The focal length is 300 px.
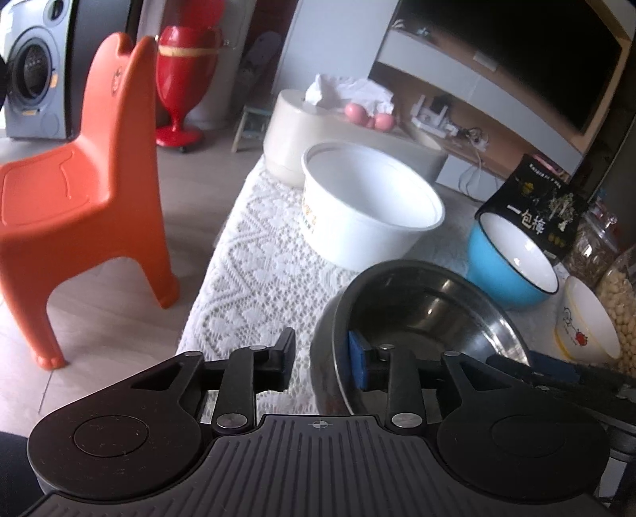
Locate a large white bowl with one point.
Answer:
(369,206)

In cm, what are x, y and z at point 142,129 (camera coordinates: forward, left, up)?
(36.5, 27.0, 20.4)

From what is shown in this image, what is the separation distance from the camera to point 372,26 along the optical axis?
3.573ft

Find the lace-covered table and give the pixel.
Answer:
(254, 262)

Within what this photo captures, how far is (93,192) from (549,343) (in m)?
0.746

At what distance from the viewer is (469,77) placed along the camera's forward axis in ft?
4.057

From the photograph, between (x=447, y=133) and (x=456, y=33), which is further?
(x=447, y=133)

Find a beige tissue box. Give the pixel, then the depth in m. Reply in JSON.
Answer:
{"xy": [302, 130], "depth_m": 0.306}

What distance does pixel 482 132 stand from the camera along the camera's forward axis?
173.6 cm

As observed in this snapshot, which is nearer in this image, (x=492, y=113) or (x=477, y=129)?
(x=492, y=113)

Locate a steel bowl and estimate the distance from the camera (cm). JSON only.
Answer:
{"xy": [438, 314], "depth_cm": 22.4}

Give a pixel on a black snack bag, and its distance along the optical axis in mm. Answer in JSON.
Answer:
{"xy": [536, 202], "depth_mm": 422}

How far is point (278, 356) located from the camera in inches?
4.02

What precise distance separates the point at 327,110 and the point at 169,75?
0.977m

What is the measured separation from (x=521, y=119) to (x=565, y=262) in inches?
57.28

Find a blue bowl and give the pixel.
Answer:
(512, 262)

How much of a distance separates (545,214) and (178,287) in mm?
806

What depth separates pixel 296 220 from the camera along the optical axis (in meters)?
0.320

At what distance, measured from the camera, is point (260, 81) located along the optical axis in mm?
1442

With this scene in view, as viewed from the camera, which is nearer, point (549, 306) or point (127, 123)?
point (127, 123)

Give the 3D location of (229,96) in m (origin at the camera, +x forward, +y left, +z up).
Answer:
(1.306, 0.456, 0.845)

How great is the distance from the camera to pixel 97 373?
1.495ft

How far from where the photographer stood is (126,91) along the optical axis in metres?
0.299
